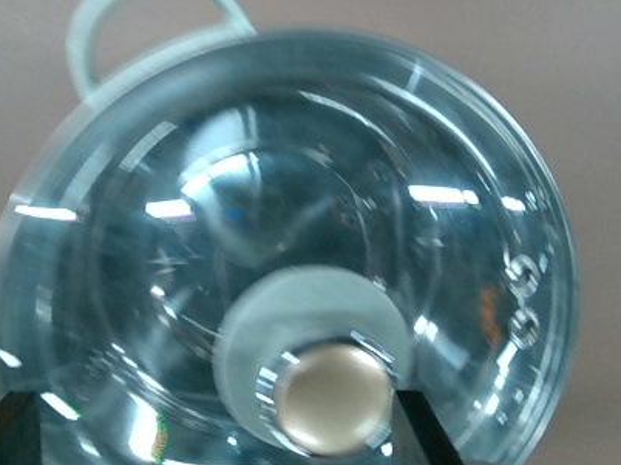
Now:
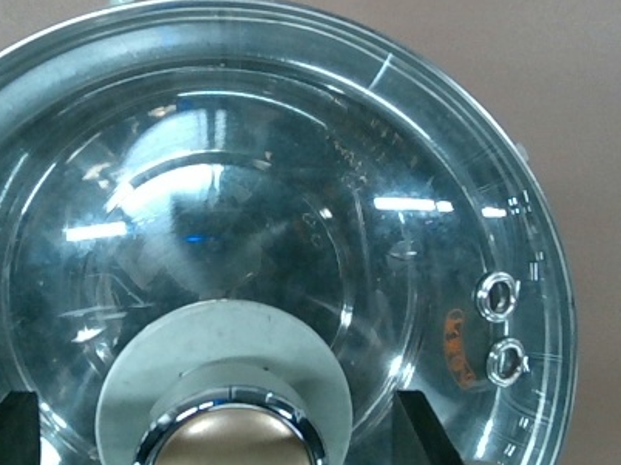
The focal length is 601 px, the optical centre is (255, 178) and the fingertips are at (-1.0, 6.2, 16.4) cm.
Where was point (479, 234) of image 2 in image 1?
[502, 222]
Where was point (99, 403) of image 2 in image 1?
[226, 341]
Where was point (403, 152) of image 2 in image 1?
[437, 150]
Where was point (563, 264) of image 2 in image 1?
[572, 253]
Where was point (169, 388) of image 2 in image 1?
[283, 331]
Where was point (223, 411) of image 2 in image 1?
[329, 348]
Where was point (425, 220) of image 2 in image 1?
[451, 209]
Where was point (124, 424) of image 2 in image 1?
[246, 356]
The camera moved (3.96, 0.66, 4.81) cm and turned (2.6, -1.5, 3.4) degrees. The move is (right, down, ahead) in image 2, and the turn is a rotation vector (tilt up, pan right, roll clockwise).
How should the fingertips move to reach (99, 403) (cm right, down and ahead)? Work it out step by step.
In image 1: (226, 341)
Lens distortion: small
Without the rotation = (226, 341) rotated by (-2.6, 1.5, -3.4) degrees = (252, 372)
Disparity in x = 252 - 99 = 153 px
Pixels from centre = 252 - 255 = -3 px
Depth = (focal length * move right - pixels from centre * move ahead) / disparity = (601 * 3.96 - (-3) * 4.81) / 153 = (2379.96 - (-14.43)) / 153 = 2394.39 / 153 = 15.6 cm
Right of the camera = (x - centre x) * depth / focal length = (99 - 255) * 15.6 / 601 = -4.0 cm
Down from the camera = (y - centre y) * depth / focal length = (403 - 178) * 15.6 / 601 = 5.8 cm
Offset = (right, down, depth) - fingertips = (-4.0, 5.8, 15.6) - (-1.0, 6.2, 16.4) = (-3.0, -0.4, -0.8) cm
Would the fingertips close on that exact spot? maybe
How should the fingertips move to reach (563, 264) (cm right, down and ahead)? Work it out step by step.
In image 1: (572, 253)
Lens distortion: small
Without the rotation = (572, 253) rotated by (-2.6, 1.5, -3.4) degrees = (599, 262)
Disparity in x = 599 - 563 = 36 px
Pixels from centre = 599 - 255 = 344 px
Depth = (focal length * move right - pixels from centre * move ahead) / disparity = (601 * 3.96 - 344 * 4.81) / 36 = (2379.96 - 1654.64) / 36 = 725.32 / 36 = 20.1 cm
Right of the camera = (x - centre x) * depth / focal length = (563 - 255) * 20.1 / 601 = 10.3 cm
Down from the camera = (y - centre y) * depth / focal length = (264 - 178) * 20.1 / 601 = 2.9 cm
Offset = (right, down, depth) - fingertips = (10.3, 2.9, 20.1) - (-1.0, 6.2, 16.4) = (11.3, -3.3, 3.7) cm
Would the fingertips close on that exact spot? no
